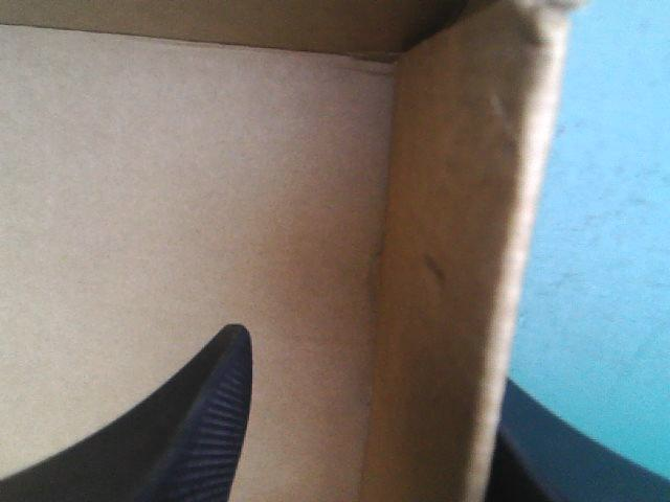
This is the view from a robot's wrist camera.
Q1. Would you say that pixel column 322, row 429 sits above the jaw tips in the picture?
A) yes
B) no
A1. B

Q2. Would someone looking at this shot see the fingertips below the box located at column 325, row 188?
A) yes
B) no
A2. A

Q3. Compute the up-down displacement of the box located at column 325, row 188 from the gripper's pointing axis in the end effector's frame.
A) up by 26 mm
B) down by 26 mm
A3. A

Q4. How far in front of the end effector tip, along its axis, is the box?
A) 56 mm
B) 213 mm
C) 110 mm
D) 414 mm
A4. A

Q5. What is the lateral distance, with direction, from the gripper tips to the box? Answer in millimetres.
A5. left by 4 mm

